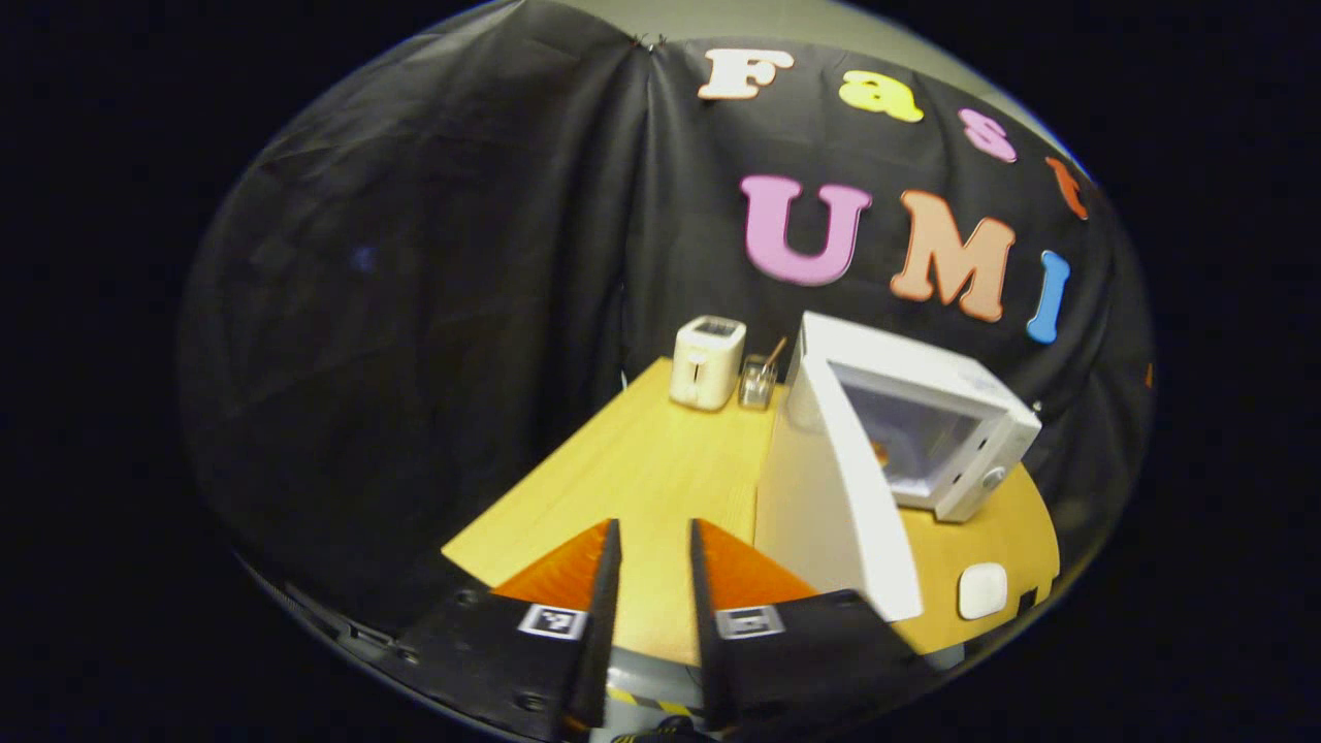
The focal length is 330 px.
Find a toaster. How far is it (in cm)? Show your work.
Location: (706, 360)
Edge pixels: (674, 356), (738, 369)
Apparent size = √((738 - 674)² + (369 - 356)²) = 65 px
Actual size ≈ 13.2 cm
Distance = focal length · actual size / apparent size = 330 · 13.2 / 65 = 67.0 cm
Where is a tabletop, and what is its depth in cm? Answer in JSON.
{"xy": [639, 464], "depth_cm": 50.4}
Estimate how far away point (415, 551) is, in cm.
45.6
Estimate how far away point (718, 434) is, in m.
0.606
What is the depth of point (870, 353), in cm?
40.8
